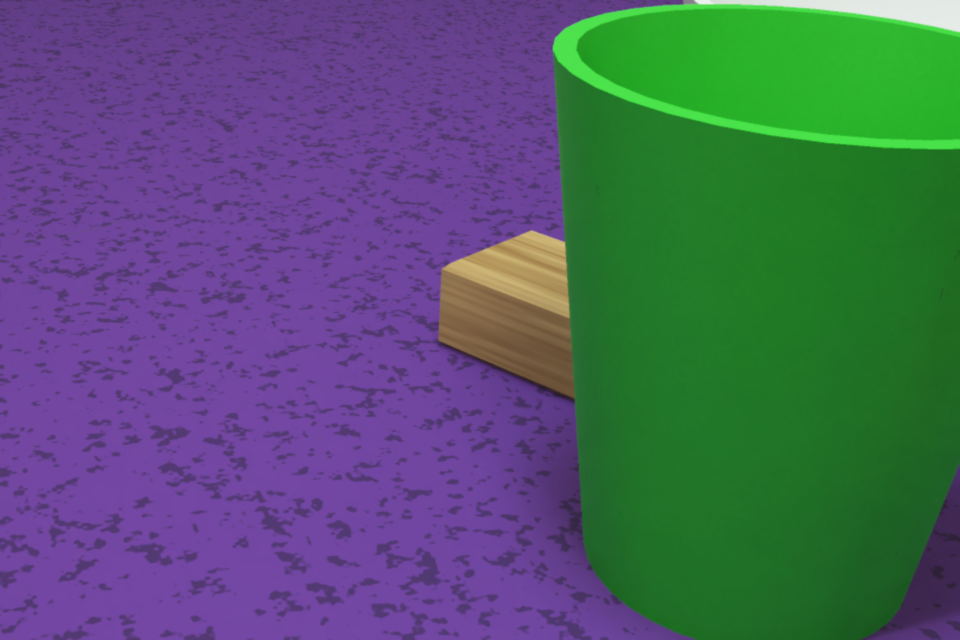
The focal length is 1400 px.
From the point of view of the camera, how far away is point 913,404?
17.0cm

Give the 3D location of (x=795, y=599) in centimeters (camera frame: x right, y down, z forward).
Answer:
(4.2, 3.7, 18.5)

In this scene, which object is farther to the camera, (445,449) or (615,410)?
(445,449)

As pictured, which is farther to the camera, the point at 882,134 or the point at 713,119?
the point at 882,134

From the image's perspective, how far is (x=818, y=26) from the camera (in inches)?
8.23

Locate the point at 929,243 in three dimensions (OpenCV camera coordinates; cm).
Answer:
(5.0, -0.9, 15.6)

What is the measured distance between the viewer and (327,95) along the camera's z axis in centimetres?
42.2

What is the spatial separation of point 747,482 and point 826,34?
7.4 centimetres

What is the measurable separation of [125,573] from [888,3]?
252 millimetres

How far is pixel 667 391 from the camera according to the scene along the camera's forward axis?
0.574 feet

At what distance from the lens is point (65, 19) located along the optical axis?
0.490 m

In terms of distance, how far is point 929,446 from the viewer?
0.579ft

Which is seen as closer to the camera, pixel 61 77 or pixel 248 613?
pixel 248 613

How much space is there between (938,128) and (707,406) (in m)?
0.063

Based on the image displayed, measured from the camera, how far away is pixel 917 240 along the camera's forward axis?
0.511 ft

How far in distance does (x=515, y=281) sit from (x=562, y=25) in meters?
0.285

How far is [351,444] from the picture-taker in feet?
0.772
